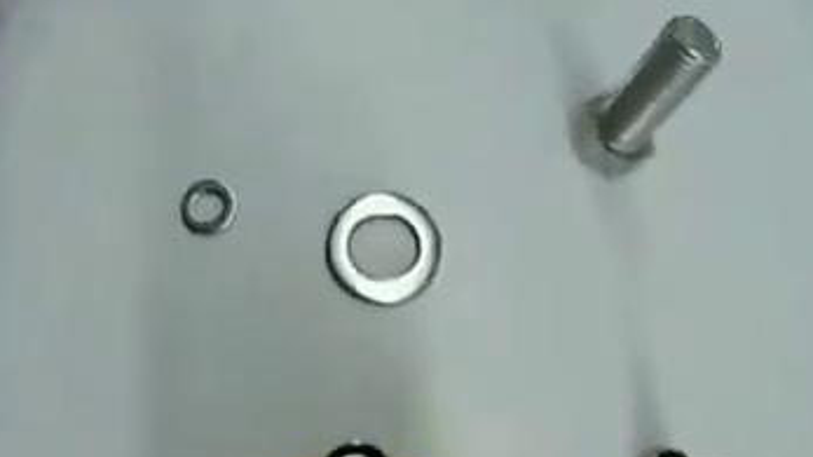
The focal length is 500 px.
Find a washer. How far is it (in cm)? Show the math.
Position in the image: (390, 291)
Edges: (329, 248), (439, 248)
Size in pixels = 439 - 329 = 110 px
True size ~ 3.4 cm
Distance from the camera = focal length * true size / size in pixels = 500 * 3.4 / 110 = 15.5 cm
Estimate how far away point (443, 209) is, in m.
0.158
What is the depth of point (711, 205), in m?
0.156
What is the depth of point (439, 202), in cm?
15.9
